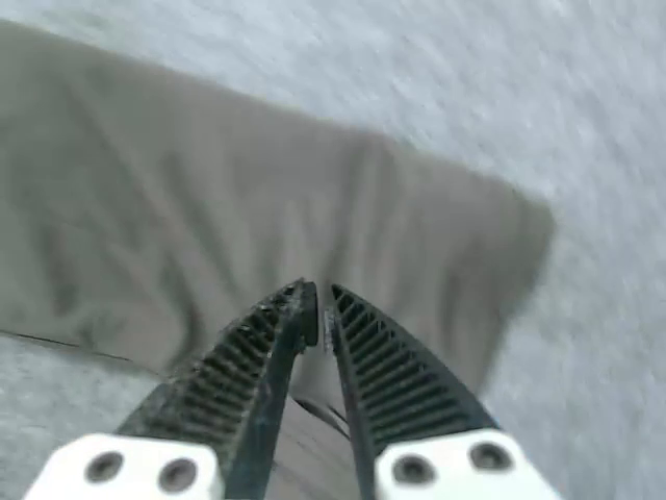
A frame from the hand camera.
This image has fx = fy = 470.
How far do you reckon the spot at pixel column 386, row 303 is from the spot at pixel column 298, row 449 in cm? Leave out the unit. 9.2
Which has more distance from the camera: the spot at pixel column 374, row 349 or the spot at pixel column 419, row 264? spot at pixel column 419, row 264
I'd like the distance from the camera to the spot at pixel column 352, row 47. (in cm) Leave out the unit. 25.6
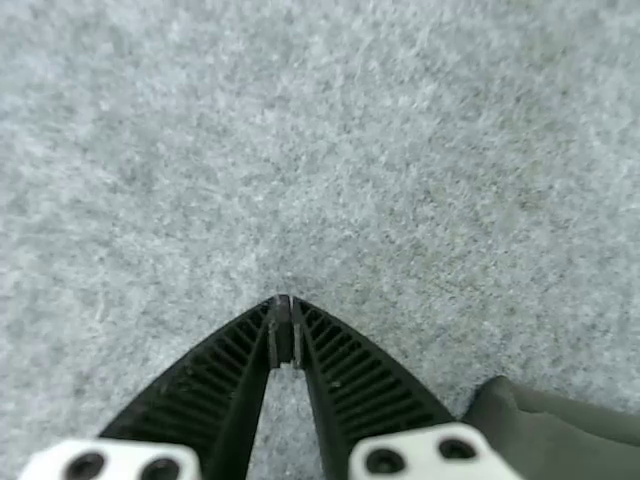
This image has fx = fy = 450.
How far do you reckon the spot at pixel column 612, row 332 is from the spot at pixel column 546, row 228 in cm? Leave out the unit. 4.4
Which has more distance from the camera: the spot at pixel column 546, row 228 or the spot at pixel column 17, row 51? spot at pixel column 546, row 228
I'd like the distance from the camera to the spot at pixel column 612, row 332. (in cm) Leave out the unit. 14.8
